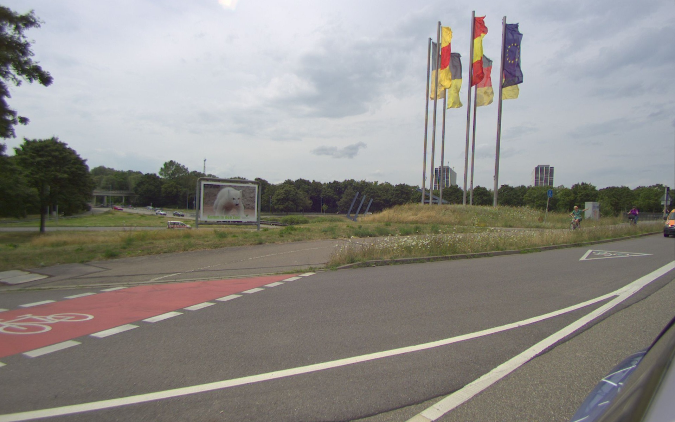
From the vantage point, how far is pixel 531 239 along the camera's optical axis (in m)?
14.2

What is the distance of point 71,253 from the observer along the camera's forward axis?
11372mm

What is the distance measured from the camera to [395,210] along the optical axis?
36.2 metres

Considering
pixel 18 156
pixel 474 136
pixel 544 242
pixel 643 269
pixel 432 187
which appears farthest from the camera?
pixel 18 156

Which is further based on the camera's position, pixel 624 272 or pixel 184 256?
pixel 184 256

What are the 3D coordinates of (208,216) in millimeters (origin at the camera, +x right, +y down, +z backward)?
(-16564, 1178, -46318)

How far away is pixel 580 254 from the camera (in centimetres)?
1235

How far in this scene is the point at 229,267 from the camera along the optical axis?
31.8 ft

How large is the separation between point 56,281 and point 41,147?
53.7 meters

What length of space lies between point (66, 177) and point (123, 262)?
163ft

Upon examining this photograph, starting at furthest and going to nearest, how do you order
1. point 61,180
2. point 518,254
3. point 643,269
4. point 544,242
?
point 61,180
point 544,242
point 518,254
point 643,269

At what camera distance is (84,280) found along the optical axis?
8.23 meters

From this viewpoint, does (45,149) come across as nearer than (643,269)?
No

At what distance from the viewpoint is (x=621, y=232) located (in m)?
19.8

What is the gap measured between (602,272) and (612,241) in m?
11.0

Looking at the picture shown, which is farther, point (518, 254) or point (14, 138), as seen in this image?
point (14, 138)

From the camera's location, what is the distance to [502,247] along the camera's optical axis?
1285 cm

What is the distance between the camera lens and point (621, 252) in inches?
502

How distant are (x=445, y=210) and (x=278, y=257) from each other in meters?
22.9

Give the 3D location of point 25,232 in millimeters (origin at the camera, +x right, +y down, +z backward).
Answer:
(-45492, 3598, -51560)

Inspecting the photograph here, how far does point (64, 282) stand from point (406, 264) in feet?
28.1

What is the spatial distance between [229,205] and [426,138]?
1062 inches

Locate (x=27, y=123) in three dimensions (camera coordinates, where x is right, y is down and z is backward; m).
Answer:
(-12.95, -3.41, -14.79)
